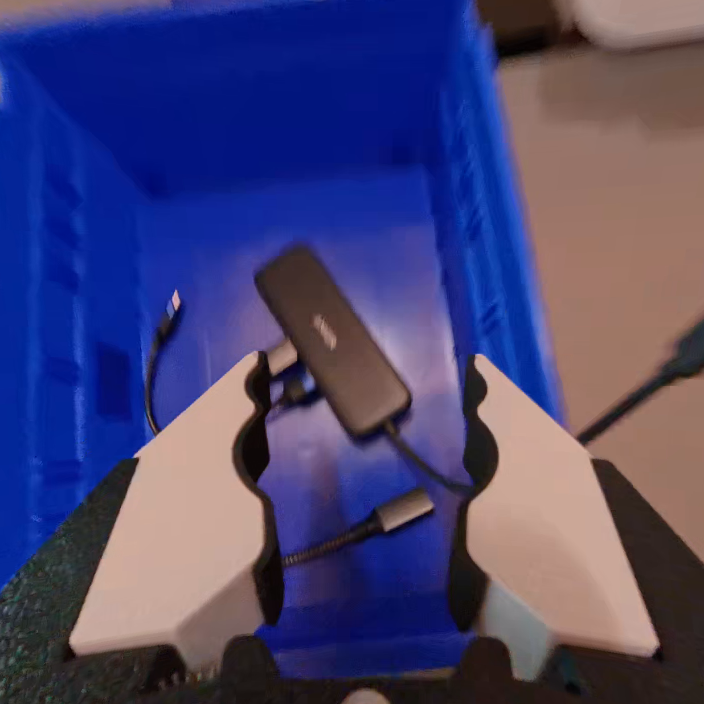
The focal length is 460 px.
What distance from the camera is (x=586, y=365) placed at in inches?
10.28

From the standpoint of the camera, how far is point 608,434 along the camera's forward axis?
0.249m

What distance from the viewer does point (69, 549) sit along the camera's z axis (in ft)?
0.235

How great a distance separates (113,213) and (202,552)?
0.263m

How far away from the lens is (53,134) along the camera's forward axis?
0.246m

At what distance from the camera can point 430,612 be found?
213 millimetres

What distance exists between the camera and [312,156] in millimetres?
296

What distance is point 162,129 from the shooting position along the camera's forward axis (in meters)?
0.271

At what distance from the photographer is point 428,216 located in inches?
11.58

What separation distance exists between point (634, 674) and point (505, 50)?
37.1 cm

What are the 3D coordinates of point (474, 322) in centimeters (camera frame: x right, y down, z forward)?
(6.0, -1.2, 22.3)

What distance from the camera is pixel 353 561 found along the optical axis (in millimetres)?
241

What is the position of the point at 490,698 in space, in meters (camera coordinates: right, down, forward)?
(0.016, 0.039, 0.047)

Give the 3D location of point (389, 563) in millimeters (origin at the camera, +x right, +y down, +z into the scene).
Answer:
(22, 118, 239)
